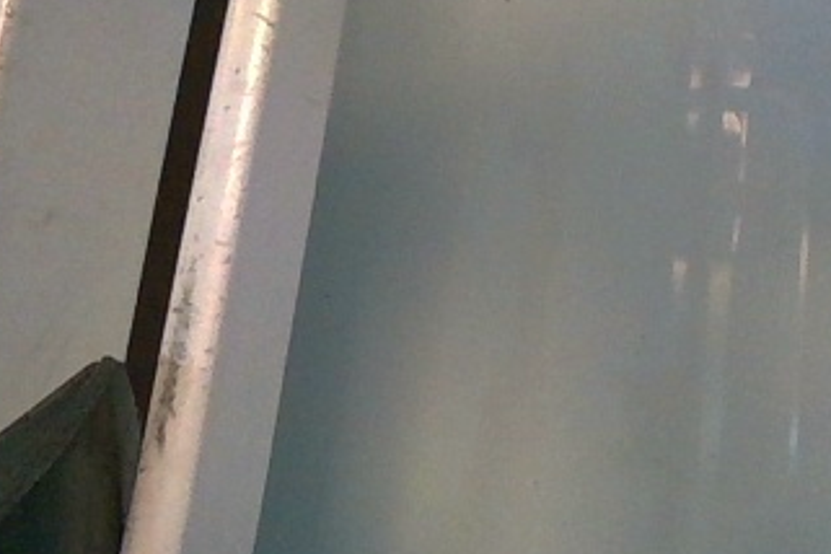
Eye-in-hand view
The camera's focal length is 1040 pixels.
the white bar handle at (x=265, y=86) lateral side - Left.
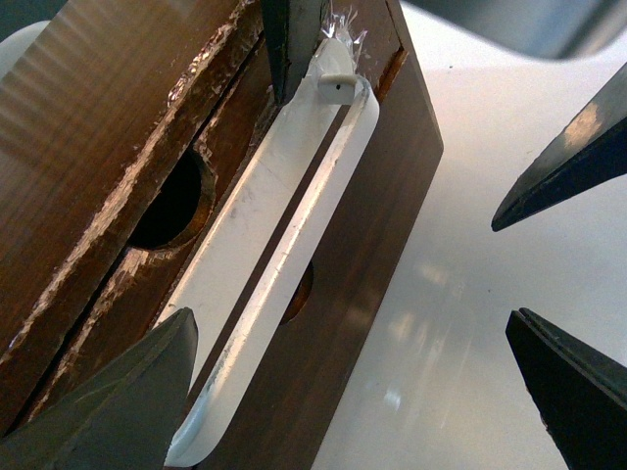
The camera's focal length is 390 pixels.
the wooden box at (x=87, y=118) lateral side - Left.
